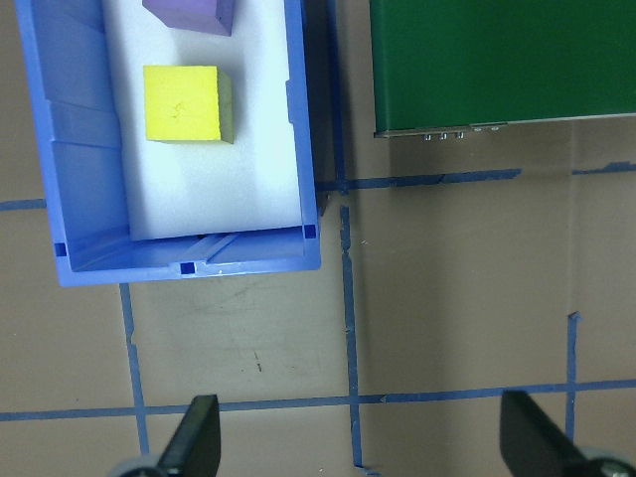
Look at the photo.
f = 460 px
The depth of point 501,308 is 0.491 m.
From where the picture was taken, point 574,359 is about 0.498 m away.
In this image, the depth of point 223,271 is roughly 0.349 m.
Comparing how far point 245,449 and point 113,56 are from the camera, the nearer is point 113,56.
The depth of point 163,29 is 0.422 m.
The estimated depth of point 194,354 from the camera is 0.507 m.
